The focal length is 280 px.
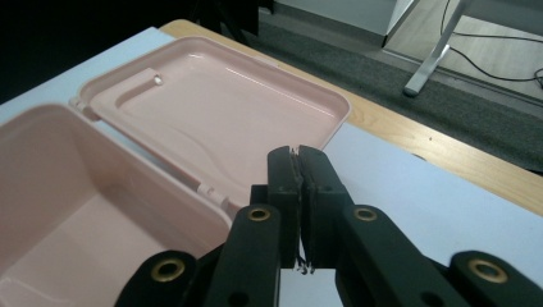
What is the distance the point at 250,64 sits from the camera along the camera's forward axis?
0.31m

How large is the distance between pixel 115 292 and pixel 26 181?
0.425 ft

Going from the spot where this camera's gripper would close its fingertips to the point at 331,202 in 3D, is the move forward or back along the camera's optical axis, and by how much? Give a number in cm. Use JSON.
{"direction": "back", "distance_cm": 3.7}

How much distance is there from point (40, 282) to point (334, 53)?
1.58m

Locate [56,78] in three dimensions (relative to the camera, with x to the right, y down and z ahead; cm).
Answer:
(-34.4, -12.0, 44.4)

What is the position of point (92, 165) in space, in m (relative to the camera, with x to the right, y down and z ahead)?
(-0.189, 0.013, 0.294)

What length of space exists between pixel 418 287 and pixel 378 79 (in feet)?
5.01

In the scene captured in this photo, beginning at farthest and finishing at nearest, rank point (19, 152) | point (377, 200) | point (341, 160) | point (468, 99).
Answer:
point (468, 99) → point (341, 160) → point (377, 200) → point (19, 152)

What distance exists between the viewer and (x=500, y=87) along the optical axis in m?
1.39

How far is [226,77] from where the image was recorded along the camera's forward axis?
31.2 centimetres

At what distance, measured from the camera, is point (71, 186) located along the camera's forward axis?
0.944 ft

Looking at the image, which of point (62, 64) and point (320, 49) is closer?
point (62, 64)

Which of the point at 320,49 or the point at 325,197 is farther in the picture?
the point at 320,49

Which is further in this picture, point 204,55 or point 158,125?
point 204,55

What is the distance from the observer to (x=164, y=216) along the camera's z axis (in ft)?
0.96

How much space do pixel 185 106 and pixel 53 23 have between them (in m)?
0.77

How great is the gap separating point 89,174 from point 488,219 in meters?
0.43

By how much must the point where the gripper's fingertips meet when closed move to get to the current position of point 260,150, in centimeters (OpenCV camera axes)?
(-1.8, -0.9, 13.5)

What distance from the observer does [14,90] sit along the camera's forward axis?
30.81 inches

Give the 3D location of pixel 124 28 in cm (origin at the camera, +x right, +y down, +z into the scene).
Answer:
(-48.2, -41.1, 91.2)

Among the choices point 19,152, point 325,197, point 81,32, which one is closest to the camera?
point 325,197

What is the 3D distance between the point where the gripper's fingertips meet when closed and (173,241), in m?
0.22

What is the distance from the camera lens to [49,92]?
16.69 inches

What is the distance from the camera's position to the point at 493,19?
1.25 metres

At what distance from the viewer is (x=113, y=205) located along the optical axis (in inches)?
12.18

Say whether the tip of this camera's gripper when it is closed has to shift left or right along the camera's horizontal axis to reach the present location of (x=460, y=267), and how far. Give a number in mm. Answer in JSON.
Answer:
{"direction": "right", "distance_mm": 28}

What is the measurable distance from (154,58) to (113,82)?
0.170 feet
